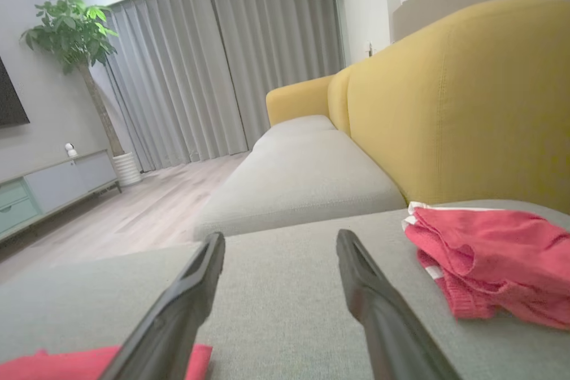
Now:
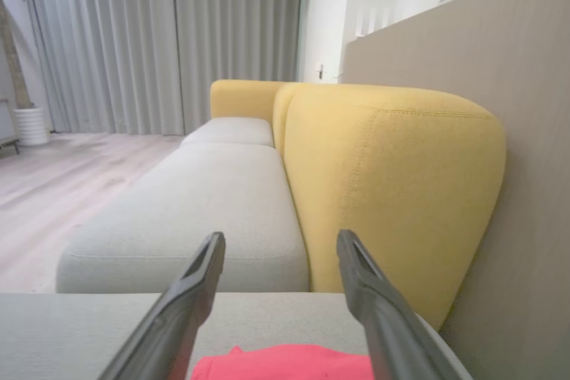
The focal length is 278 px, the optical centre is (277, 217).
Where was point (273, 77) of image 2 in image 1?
[321, 75]
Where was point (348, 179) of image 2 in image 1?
[436, 94]
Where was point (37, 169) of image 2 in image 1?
[138, 199]
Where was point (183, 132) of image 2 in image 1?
[246, 148]
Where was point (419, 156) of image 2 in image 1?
[504, 52]
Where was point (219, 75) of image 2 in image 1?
[271, 89]
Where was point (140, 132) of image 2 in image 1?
[211, 157]
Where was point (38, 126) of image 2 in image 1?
[131, 168]
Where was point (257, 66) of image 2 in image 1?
[305, 72]
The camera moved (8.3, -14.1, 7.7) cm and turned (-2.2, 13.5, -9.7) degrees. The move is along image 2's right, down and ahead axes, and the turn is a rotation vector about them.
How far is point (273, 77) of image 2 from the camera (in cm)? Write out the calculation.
In image 1: (321, 75)
Lens distortion: small
Without the rotation = (321, 75) rotated by (2.2, -13.5, 9.7) degrees = (280, 68)
Disparity in y = 68 - 77 = -9 px, too small to triangulate
Estimated depth: about 338.2 cm
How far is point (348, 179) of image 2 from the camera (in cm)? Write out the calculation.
In image 1: (436, 94)
Lens distortion: small
Without the rotation = (436, 94) rotated by (2.2, -13.5, 9.7) degrees = (377, 116)
Disparity in y = 116 - 179 = -63 px
Pixels from centre = 116 - 217 = -101 px
Depth = (focal length * move down - pixels from centre * move ahead) / disparity = (278 * (-14.1) - (-101) * 7.7) / (-63) = (-3919.8 - (-777.7)) / (-63) = -3142.1 / (-63) = 49.9 cm
